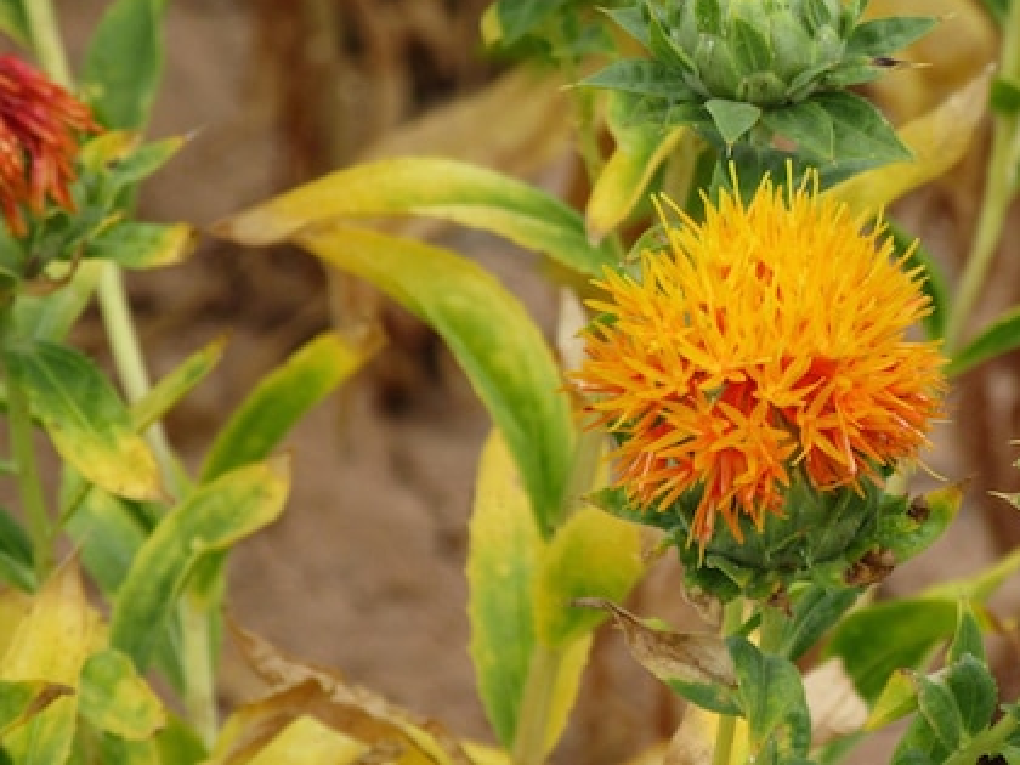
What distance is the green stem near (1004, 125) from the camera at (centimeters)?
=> 51.0 cm
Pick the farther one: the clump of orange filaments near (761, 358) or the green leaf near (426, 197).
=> The green leaf
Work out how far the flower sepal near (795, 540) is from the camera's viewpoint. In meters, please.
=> 0.366 m
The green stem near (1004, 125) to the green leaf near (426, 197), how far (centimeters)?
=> 9.4 cm
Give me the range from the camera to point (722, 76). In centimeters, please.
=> 37.8 cm
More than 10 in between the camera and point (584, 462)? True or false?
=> True
